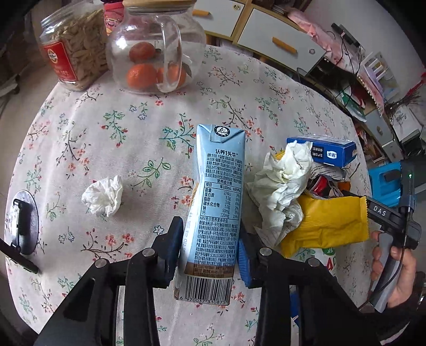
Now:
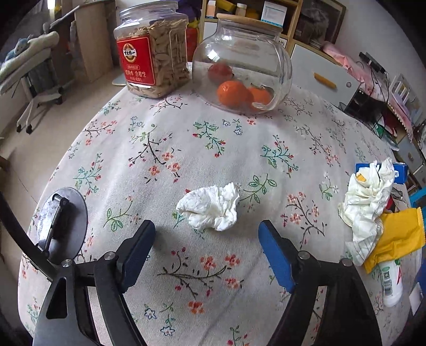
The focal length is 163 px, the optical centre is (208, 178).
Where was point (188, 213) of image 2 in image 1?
[89, 203]
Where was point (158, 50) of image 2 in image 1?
[73, 49]
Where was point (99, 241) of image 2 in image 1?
[46, 230]
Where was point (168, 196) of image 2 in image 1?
[81, 188]
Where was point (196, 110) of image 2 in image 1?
[108, 99]
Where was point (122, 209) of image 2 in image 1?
[54, 203]
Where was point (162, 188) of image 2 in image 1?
[77, 182]
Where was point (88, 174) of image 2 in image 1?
[33, 176]
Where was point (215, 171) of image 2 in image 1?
[115, 161]
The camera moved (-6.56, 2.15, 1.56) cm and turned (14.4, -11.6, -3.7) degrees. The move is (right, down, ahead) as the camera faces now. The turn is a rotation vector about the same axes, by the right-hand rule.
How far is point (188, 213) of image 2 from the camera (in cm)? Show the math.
Same point in image 1: (89, 203)
Lens distortion: too large to triangulate
Estimated depth ≈ 10.3 cm
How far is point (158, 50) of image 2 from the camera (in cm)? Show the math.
Same point in image 1: (73, 49)
Lens distortion: too large to triangulate
Estimated depth ≈ 14.3 cm
